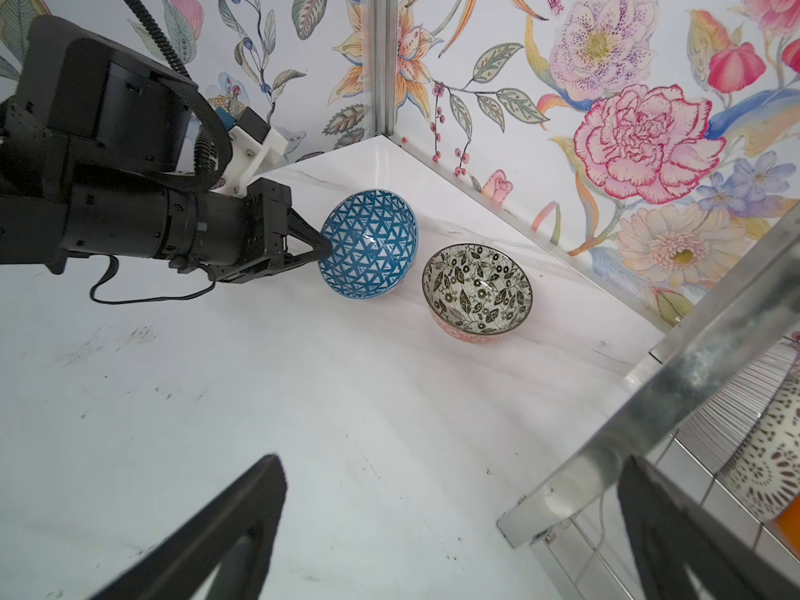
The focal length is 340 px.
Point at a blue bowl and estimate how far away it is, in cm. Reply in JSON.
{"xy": [371, 226], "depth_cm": 38.9}
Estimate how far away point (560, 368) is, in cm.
37.6
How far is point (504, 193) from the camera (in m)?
0.574
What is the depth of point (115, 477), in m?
0.257
